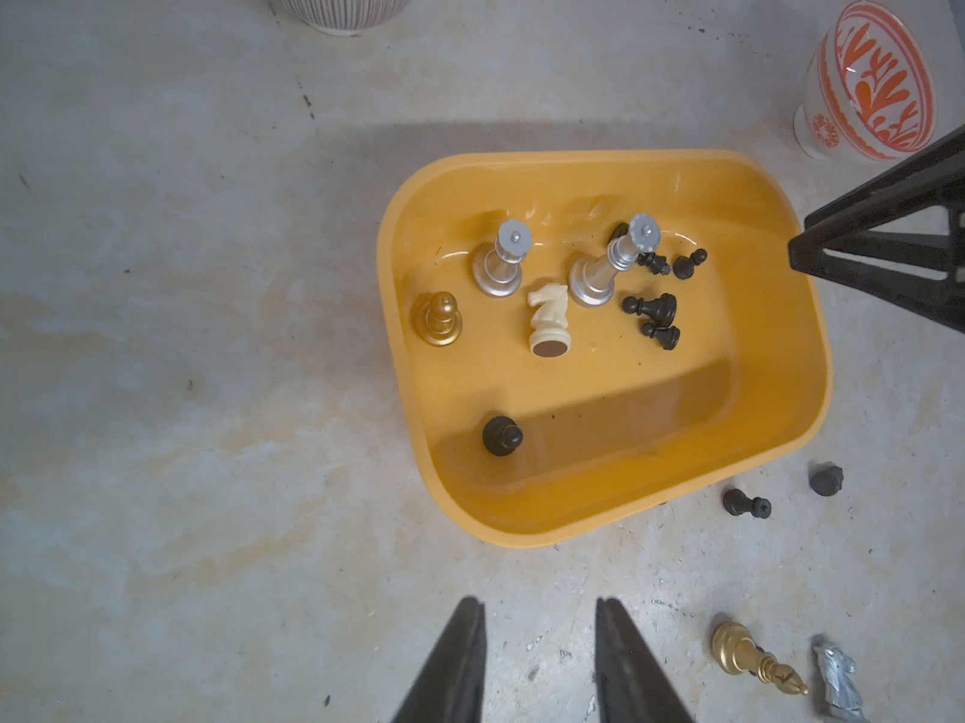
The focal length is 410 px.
The planar move that aligns the end effector with the orange-and-white patterned bowl at <854, 111> is 23.3 centimetres right and 11.7 centimetres up.
Measured along the approach axis, the fingertips are short of the orange-and-white patterned bowl at <854, 111> by 27.4 centimetres.
